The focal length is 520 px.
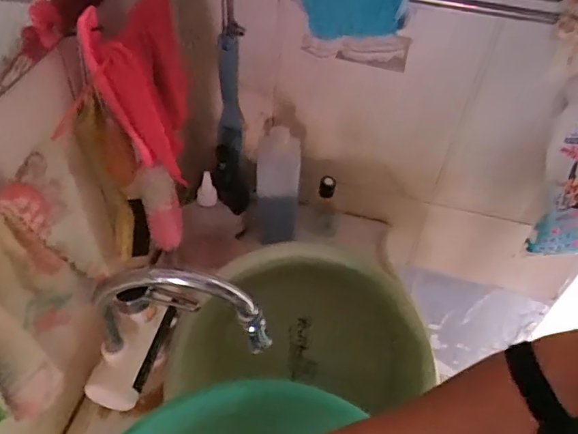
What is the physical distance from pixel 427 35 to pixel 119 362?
1.603 ft

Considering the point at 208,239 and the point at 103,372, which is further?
the point at 208,239

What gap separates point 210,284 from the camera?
454 millimetres

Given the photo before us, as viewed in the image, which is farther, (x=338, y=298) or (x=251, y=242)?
(x=251, y=242)

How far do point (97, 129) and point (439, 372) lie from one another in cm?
91.5

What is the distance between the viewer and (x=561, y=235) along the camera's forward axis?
676 mm

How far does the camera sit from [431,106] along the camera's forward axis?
670 millimetres

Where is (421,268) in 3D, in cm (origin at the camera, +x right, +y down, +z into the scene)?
(22.8, 8.8, 89.6)

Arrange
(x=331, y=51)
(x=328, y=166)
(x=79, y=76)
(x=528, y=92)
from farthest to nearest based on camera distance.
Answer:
(x=328, y=166) → (x=528, y=92) → (x=331, y=51) → (x=79, y=76)

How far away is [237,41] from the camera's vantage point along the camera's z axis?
0.660 meters

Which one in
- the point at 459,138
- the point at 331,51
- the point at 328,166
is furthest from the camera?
the point at 328,166

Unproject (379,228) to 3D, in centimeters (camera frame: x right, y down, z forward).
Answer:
(14.8, 1.8, 85.7)

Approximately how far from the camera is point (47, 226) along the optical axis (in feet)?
1.258

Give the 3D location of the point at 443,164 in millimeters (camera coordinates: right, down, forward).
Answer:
(221, -76, 749)

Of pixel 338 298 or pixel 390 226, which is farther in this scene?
pixel 390 226

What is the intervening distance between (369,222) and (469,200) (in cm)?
16.2

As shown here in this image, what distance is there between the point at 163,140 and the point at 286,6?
226mm

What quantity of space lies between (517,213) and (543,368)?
16.69 inches

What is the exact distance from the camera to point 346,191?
0.827 meters

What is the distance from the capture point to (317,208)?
87.2cm

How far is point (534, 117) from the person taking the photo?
668 millimetres

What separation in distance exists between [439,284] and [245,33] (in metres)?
0.550

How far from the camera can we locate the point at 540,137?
0.692m
